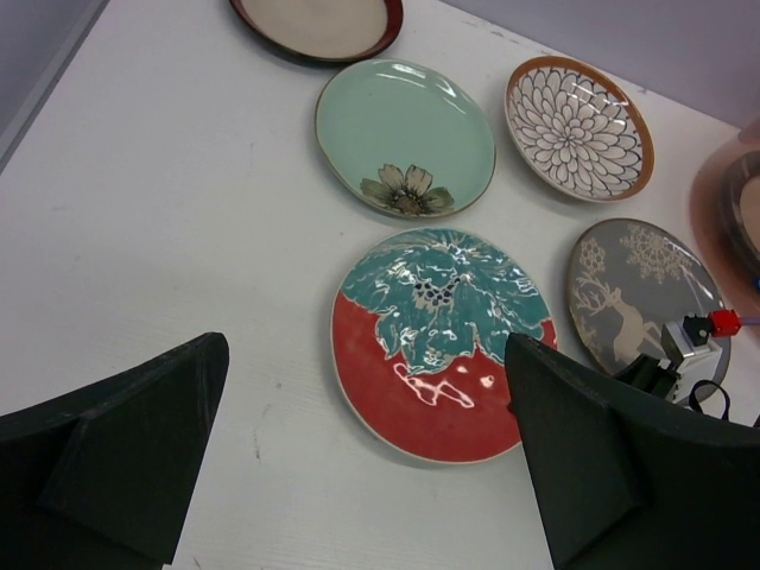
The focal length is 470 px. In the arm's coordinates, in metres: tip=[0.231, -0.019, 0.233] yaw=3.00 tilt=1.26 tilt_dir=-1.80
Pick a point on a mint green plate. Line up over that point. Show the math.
Mint green plate: pixel (401, 135)
Spot straight below the gripper: (296, 416)
Gap right in the picture ≈ 0.090 m
Gap up in the picture ≈ 0.288 m
Picture right, in the arm's axes = (cos(yaw), sin(yaw)) = (cos(3.00), sin(3.00)) = (-0.990, 0.141)
Picture up, in the arm's axes = (-sin(yaw), cos(yaw)) = (-0.141, -0.990)
Move = gap right × picture right + gap up × picture up = 0.090 × (-0.990, 0.141) + 0.288 × (-0.141, -0.990) = (-0.130, -0.272) m
Target = tip + move = (0.231, -0.019) + (-0.130, -0.272) = (0.101, -0.291) m
Distance to move = √((-0.130)² + (-0.272)²) = 0.301 m
Lined up already (within 0.02 m)? 0.301 ≥ 0.02, so no
